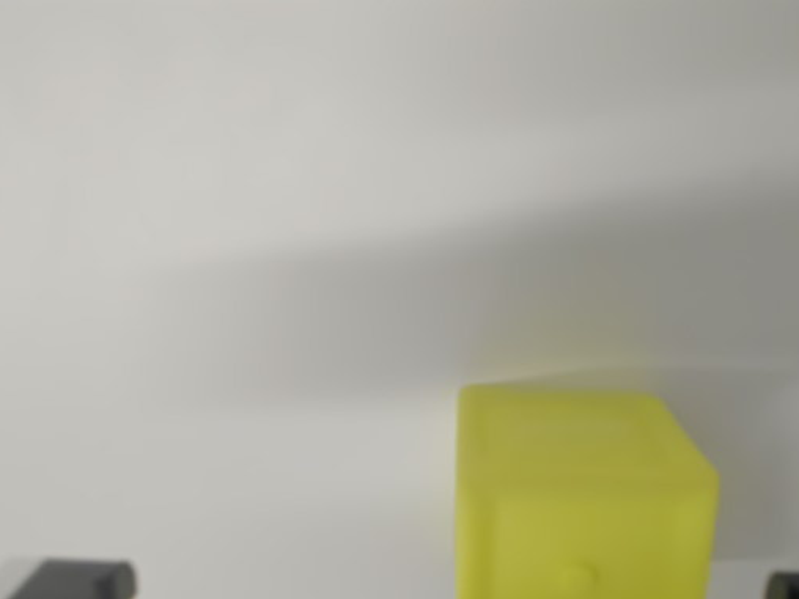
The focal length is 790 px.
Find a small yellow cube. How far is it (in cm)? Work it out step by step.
Location: (587, 494)
Opposite edges: (456, 536), (711, 543)
Size in pixels = √((711 - 456)² + (543 - 536)²) = 255 px
Physical size ≈ 5.1 cm
Distance = focal length · physical size / size in pixels = 790 · 5.1 / 255 = 15.8 cm
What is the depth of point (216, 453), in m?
0.217
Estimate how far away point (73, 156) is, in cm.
19.5
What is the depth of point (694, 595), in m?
0.164
